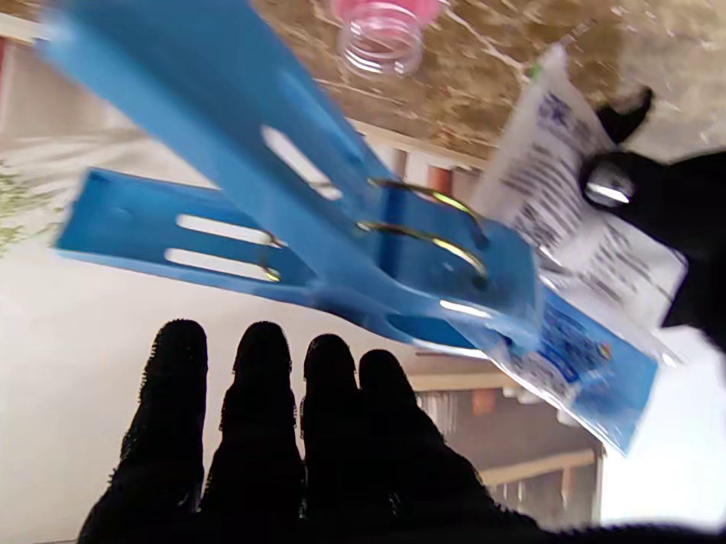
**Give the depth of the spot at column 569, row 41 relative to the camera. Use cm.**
About 40.5 centimetres.

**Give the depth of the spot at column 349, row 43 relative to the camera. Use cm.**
About 23.2 centimetres.

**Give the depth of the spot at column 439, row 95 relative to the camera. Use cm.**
About 53.5 centimetres.

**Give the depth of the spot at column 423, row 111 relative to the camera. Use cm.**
About 58.5 centimetres.

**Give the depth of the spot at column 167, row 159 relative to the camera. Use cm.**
About 59.9 centimetres.

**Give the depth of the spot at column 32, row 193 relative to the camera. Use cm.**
About 51.7 centimetres.

